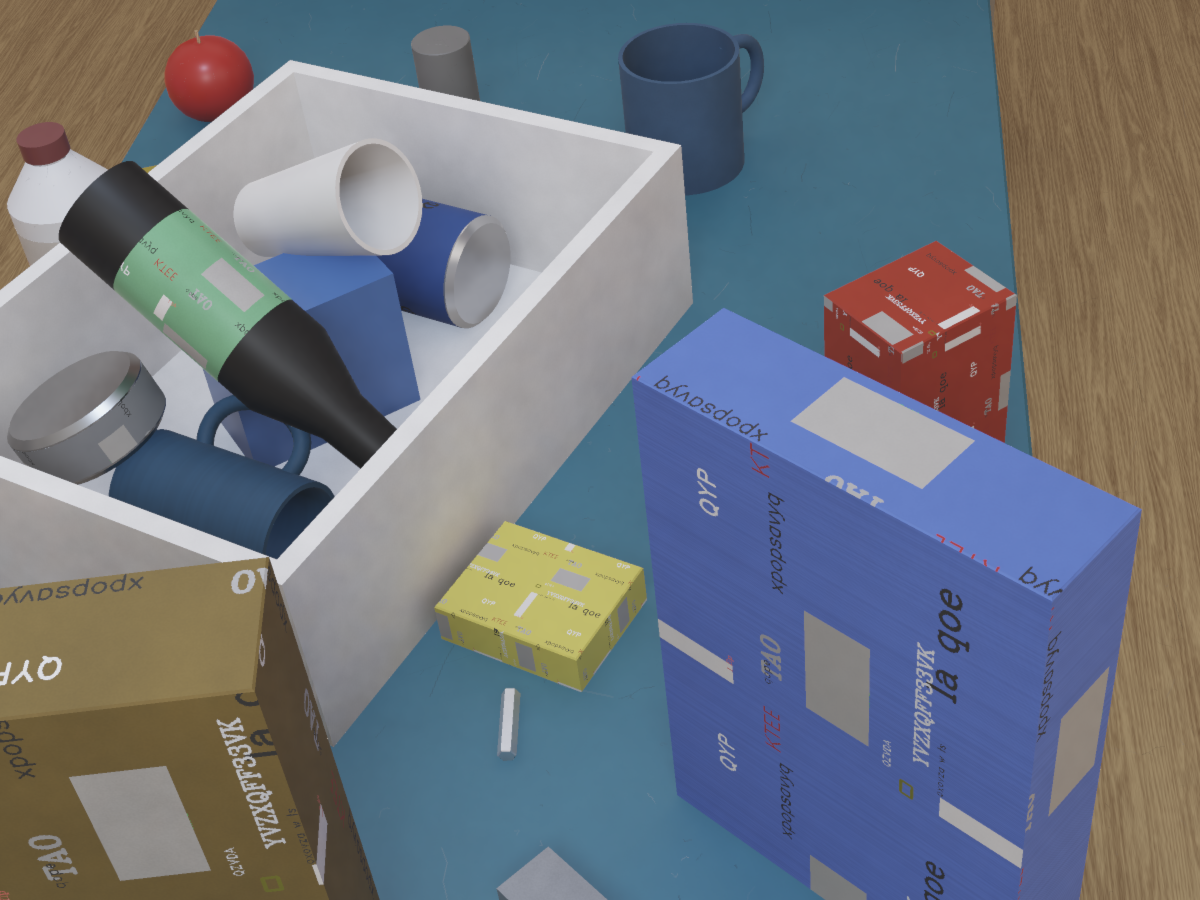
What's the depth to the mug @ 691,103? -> 45.7 inches
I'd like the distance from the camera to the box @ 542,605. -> 35.2 inches
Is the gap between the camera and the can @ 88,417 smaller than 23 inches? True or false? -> false
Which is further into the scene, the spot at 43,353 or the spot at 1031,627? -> the spot at 43,353
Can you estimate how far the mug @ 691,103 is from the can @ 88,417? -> 18.4 inches
